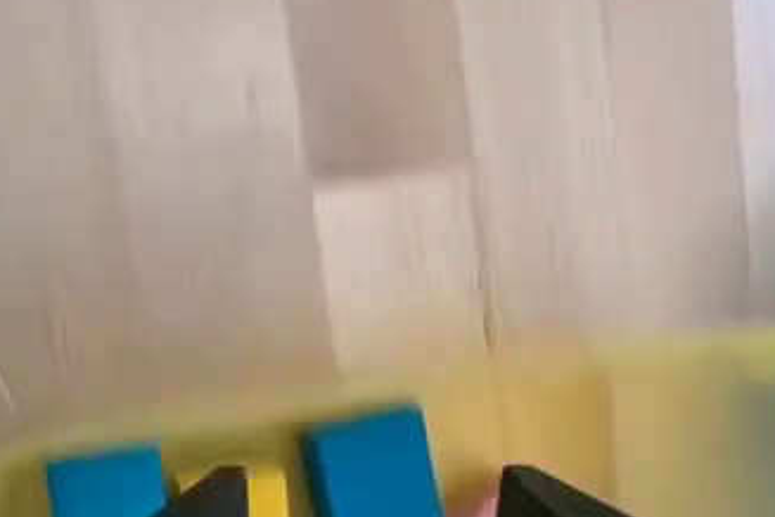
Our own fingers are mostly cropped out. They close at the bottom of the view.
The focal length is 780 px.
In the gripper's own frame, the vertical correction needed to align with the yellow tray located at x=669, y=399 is 34 mm down.
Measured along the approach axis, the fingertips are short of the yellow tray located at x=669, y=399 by 122 mm.
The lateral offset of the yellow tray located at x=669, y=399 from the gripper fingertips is 99 mm to the right.
